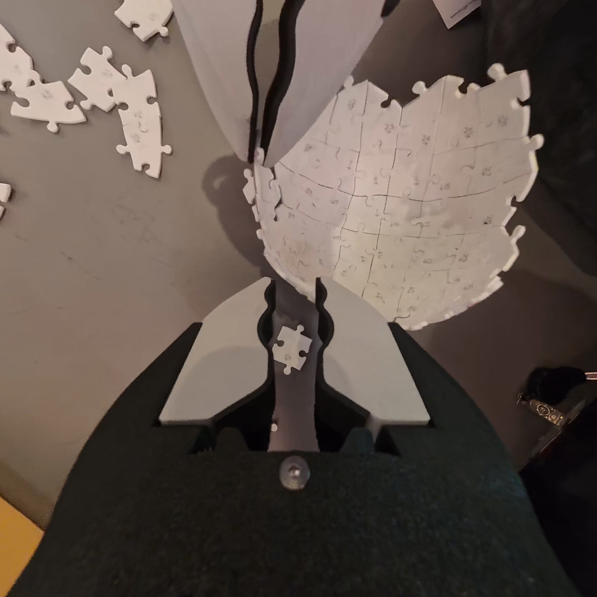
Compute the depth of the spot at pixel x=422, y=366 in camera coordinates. Approximately 7.6 centimetres.
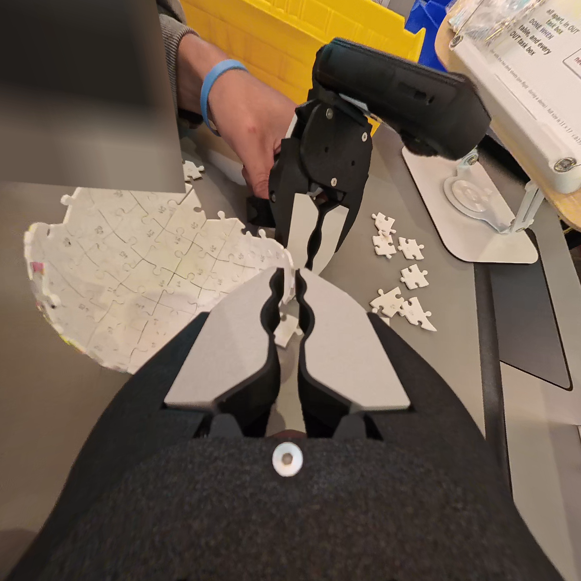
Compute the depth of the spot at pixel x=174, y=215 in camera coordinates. Approximately 17.3 centimetres.
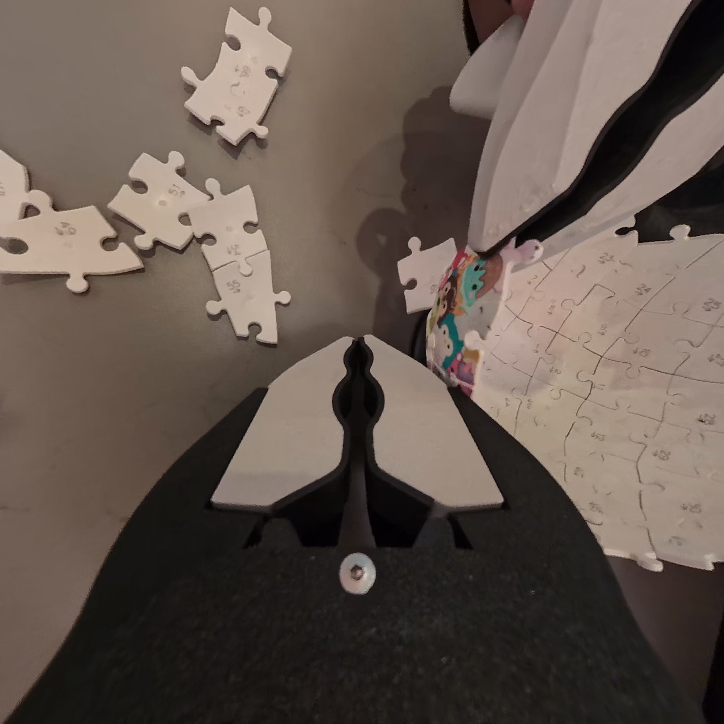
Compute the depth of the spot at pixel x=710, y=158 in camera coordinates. Approximately 7.9 centimetres.
